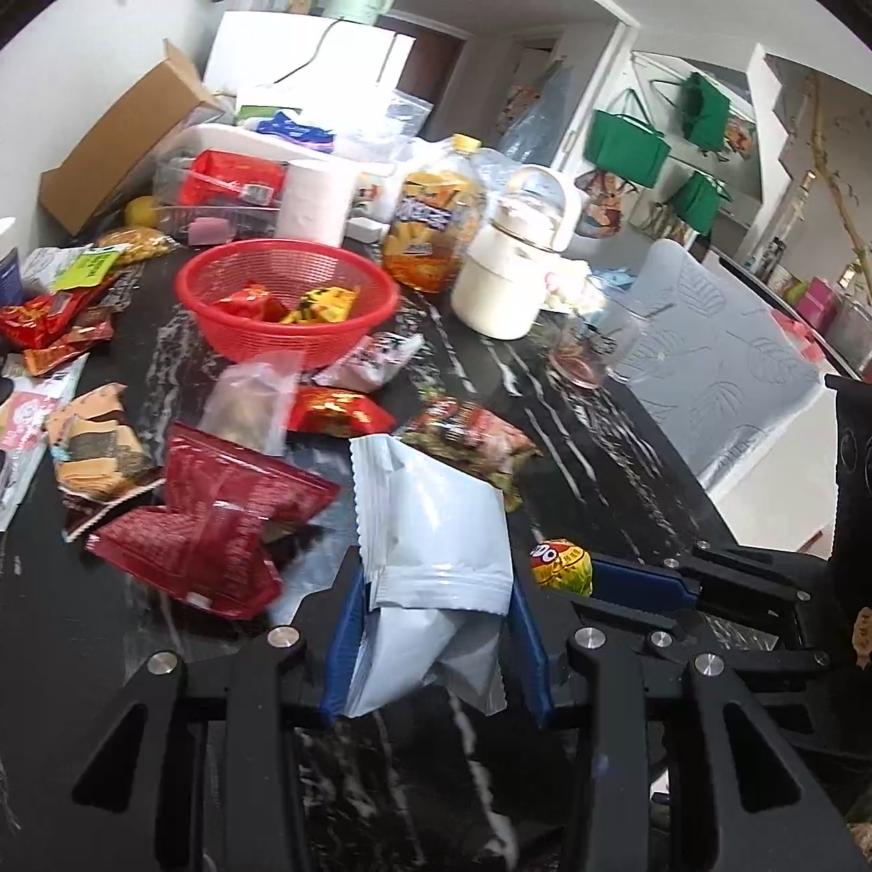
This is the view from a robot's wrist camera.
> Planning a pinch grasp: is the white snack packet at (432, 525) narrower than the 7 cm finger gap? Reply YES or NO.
YES
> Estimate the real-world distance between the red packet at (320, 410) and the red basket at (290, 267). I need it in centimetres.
19.8
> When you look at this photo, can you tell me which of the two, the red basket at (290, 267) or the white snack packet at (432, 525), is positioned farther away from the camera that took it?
red basket
